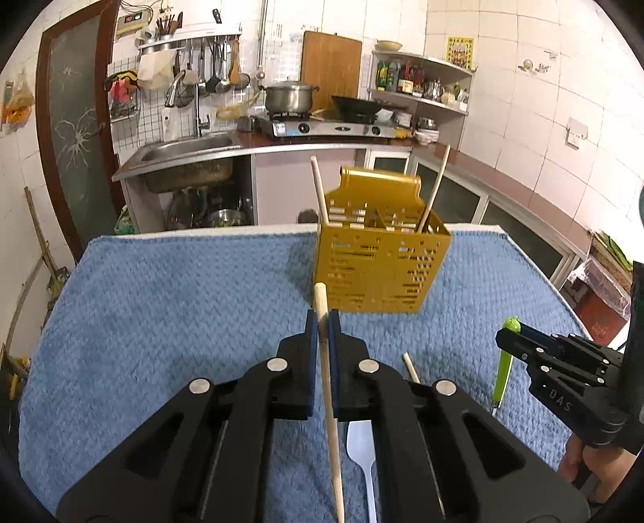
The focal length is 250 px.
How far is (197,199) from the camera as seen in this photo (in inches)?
49.56

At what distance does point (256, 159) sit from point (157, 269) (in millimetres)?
793

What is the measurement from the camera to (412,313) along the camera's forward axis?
33.4 cm

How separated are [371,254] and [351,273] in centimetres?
3.5

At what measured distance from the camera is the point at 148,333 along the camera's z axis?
255 millimetres

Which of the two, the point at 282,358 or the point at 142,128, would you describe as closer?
the point at 282,358

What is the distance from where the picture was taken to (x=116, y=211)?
1.238 m

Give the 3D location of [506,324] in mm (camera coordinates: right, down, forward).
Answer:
(161, 59, 167)

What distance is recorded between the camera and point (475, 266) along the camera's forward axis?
17.27 inches

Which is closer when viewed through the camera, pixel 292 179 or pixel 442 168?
pixel 442 168

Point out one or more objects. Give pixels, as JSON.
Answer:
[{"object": "chopstick", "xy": [329, 398]}]

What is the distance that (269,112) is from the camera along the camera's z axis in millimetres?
1093

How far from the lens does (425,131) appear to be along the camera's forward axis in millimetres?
1568

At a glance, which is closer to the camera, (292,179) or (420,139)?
(292,179)

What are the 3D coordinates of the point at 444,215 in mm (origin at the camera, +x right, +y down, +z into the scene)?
(681, -226, 1245)

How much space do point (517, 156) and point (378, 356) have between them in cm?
166.6

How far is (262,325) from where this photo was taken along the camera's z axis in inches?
11.66

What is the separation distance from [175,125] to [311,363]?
155.1 centimetres
